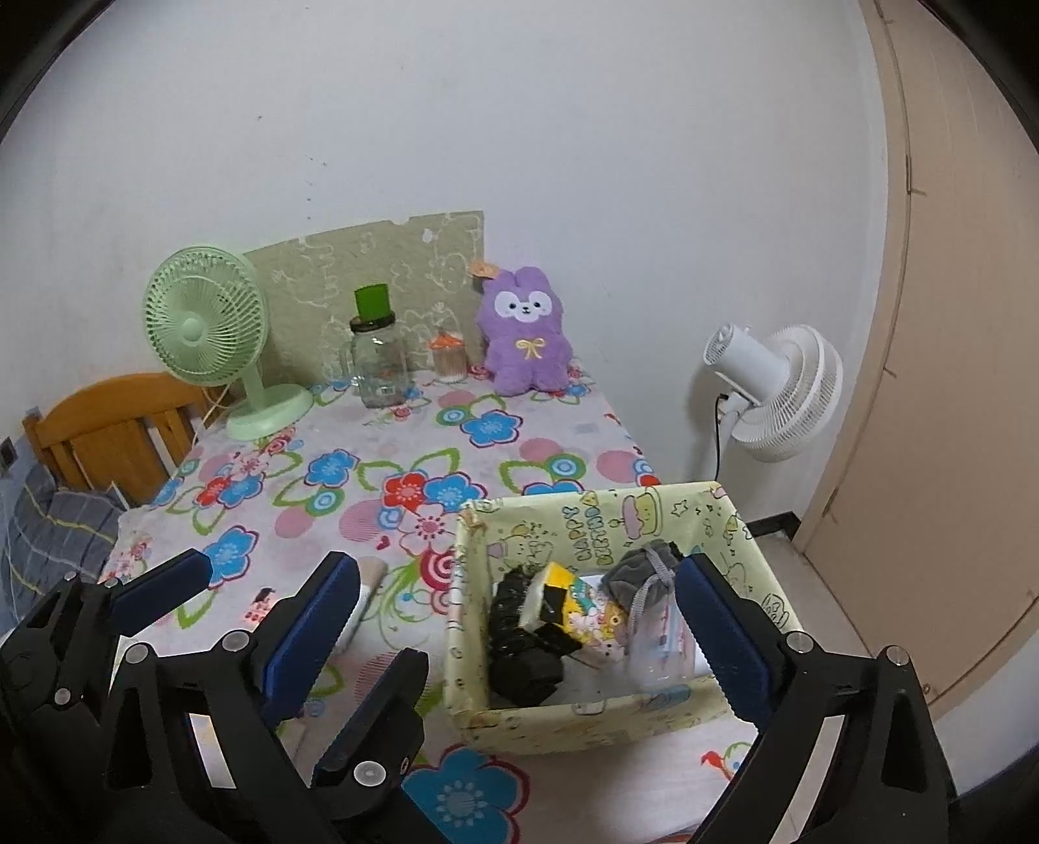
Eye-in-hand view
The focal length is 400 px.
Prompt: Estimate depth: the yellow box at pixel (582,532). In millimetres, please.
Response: 284 mm

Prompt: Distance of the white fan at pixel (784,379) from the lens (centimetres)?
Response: 61.0 cm

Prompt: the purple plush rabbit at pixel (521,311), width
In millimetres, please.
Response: 119 mm

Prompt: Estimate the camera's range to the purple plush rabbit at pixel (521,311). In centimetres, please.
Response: 59.7 cm

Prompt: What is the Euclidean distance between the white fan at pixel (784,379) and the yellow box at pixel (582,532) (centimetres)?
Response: 58.1 cm

